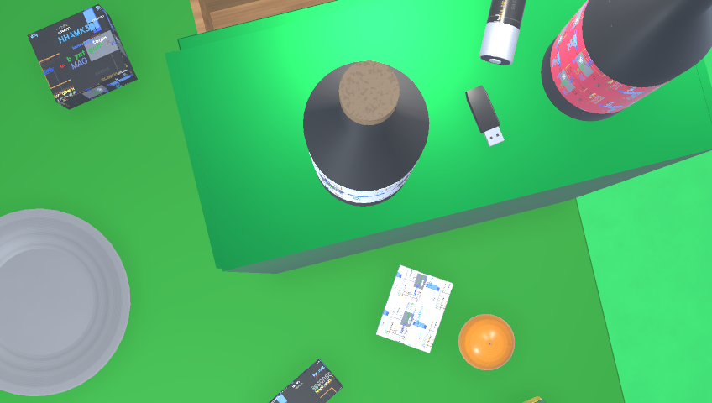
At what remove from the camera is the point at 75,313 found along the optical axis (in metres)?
1.418

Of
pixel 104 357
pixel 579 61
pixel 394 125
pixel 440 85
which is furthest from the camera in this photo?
pixel 104 357

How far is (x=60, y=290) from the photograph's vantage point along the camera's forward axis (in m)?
1.420

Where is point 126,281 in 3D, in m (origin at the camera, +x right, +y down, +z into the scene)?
(-0.299, 0.104, 1.404)

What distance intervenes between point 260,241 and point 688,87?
1.156 ft

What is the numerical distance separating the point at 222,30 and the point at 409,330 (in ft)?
2.139

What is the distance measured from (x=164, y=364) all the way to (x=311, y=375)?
0.198 meters

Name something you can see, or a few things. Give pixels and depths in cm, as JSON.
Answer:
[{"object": "battery", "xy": [502, 31], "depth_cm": 81.4}]

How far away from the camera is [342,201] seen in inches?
32.22

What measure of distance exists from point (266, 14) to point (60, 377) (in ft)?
1.898

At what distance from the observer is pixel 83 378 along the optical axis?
139.6 cm

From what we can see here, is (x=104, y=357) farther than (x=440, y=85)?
Yes

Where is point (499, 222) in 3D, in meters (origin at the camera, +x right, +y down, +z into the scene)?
(0.190, 0.028, 1.432)

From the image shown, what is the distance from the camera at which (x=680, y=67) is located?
644mm

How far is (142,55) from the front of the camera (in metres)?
1.446

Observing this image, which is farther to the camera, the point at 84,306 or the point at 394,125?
the point at 84,306

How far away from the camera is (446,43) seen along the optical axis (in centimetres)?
84.0

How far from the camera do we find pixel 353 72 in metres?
0.533
